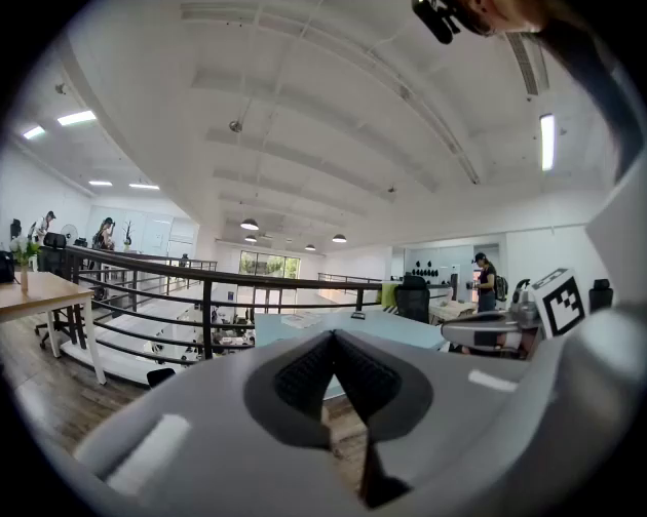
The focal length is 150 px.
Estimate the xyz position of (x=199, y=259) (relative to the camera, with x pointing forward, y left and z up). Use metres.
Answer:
(4.533, 4.270, -0.030)

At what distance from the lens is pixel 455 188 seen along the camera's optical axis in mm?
3181

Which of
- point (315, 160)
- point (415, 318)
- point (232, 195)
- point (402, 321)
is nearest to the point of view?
point (402, 321)

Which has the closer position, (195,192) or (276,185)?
(195,192)

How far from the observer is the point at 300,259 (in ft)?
22.61

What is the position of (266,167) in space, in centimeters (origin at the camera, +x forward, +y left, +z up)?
(359.9, 150.8, 239.6)

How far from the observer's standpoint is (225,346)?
1.01m

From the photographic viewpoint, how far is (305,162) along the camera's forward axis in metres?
3.33

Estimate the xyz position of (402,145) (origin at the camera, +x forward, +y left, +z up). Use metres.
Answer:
(2.446, -1.551, 2.251)

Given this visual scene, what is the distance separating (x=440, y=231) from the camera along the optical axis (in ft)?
11.59

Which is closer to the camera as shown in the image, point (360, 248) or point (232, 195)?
point (232, 195)

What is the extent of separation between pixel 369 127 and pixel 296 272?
579.1cm

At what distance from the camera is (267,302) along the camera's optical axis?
7.14m

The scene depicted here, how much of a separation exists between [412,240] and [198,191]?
6275mm

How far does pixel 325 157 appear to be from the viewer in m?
3.26

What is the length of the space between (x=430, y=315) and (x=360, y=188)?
3.65 m

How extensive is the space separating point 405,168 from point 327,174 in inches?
77.54

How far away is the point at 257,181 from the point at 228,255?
3497mm

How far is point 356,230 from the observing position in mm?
6130

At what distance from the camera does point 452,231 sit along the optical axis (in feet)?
10.64

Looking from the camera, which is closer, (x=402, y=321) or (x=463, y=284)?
(x=402, y=321)

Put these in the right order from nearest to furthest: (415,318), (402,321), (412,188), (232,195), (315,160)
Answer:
1. (402,321)
2. (415,318)
3. (315,160)
4. (412,188)
5. (232,195)

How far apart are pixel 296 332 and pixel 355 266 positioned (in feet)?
18.19
